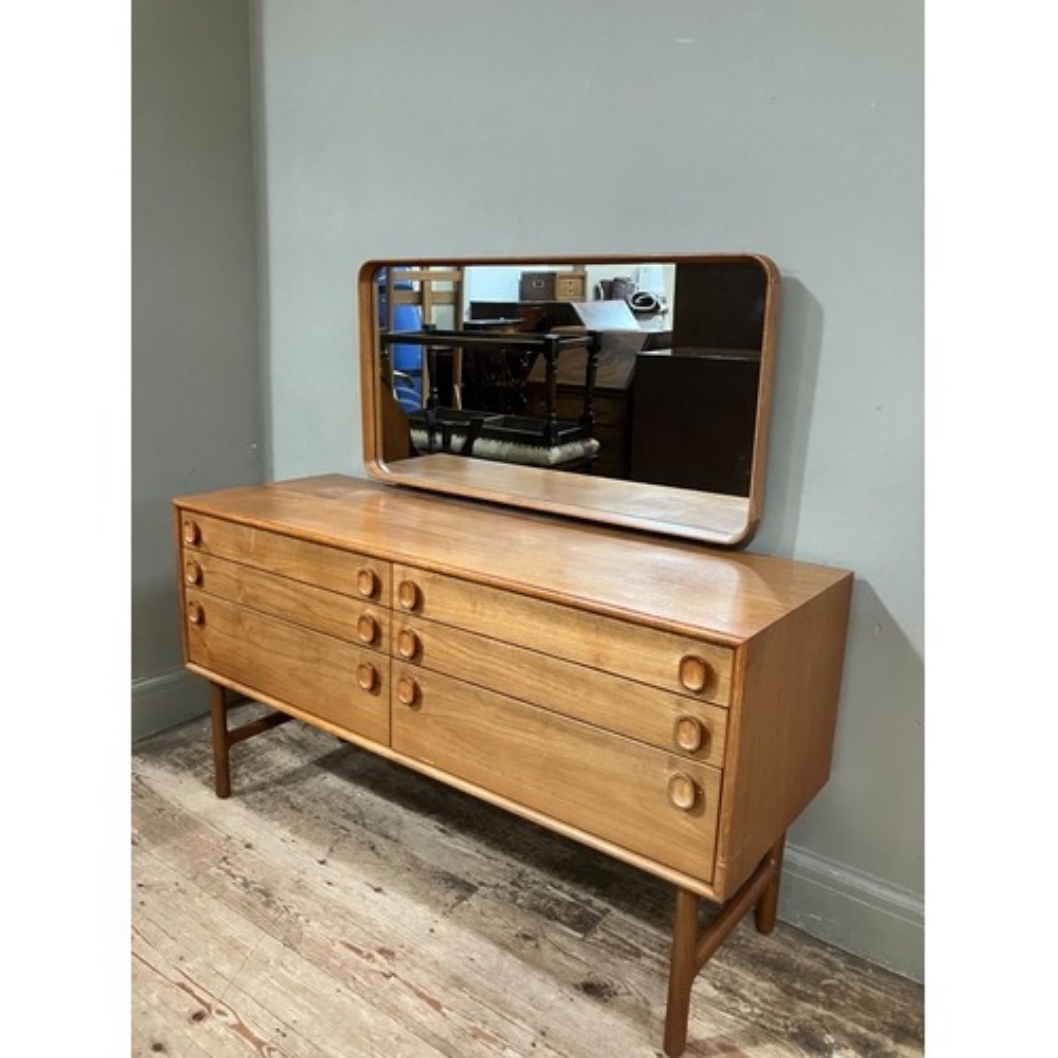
Lengthwise, the mirror glass located at [576, 386] comes in at around 0.8 m.
Judging by eye, the bank of drawers located at [477, 682] is 2.4 m from the camera.
End to end, the wooden mirror frame located at [553, 483] spans about 0.9 m.
In this image, the depth of the drawer front located at [568, 633] is roughly 2.3 m.
From the viewpoint of this photo, the mirror glass located at [576, 386] is 2.7 m away.
